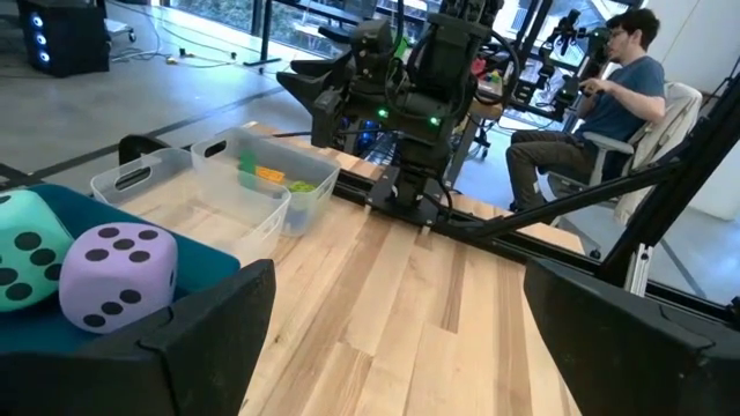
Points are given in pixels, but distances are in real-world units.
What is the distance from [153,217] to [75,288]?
202 millimetres

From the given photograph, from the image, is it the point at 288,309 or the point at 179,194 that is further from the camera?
the point at 179,194

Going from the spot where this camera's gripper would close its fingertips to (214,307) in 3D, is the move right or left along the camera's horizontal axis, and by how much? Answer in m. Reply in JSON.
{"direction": "left", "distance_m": 0.041}

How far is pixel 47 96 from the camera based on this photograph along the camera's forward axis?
2474 mm

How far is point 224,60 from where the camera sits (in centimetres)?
415.1

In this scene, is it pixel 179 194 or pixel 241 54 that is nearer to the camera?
pixel 179 194

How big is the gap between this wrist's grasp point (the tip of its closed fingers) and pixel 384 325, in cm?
35.6

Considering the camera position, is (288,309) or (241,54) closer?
(288,309)

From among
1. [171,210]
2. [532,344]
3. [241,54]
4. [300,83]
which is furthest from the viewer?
[241,54]

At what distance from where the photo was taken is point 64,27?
2.689 m

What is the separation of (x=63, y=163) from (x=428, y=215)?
214.7 cm

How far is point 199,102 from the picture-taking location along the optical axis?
3011 millimetres

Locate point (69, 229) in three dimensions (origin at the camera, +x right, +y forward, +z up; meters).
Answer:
(-0.335, 0.411, -0.020)

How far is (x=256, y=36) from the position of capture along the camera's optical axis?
15.145 ft

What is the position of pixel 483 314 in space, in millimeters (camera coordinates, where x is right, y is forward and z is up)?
(150, 503, -139)

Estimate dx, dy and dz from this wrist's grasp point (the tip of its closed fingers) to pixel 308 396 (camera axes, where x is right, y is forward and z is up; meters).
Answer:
(-0.070, 0.240, -0.155)

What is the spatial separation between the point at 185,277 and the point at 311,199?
0.621ft

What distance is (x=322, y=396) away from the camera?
0.353 meters

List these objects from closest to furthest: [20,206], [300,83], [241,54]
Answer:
[20,206] → [300,83] → [241,54]

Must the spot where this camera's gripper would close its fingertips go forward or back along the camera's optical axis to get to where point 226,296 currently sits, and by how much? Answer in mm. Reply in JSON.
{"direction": "back", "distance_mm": 31}

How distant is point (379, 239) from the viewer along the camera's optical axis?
0.594m

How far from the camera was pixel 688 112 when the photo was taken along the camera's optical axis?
71.18 inches

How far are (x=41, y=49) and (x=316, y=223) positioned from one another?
3.321 m

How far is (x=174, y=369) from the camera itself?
0.061 metres

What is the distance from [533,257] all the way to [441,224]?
16.5 cm

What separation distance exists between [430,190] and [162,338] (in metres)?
0.647

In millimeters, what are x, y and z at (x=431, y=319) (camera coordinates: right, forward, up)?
(75, 473, -136)
